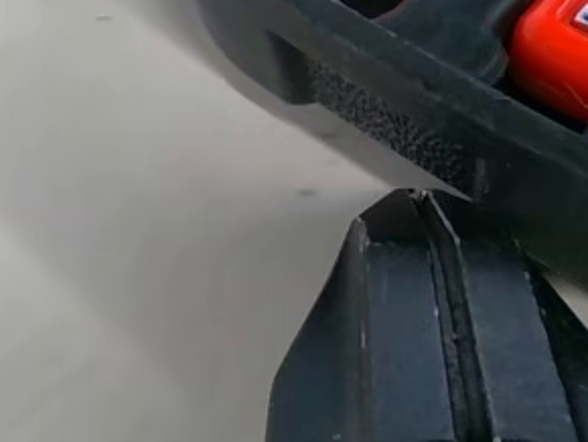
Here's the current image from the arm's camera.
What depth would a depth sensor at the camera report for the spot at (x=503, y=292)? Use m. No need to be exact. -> 0.07 m.
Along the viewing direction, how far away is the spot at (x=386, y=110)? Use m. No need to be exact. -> 0.09 m.
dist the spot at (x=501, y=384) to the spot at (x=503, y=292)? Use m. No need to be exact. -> 0.01 m.
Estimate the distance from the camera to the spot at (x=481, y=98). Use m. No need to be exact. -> 0.08 m.
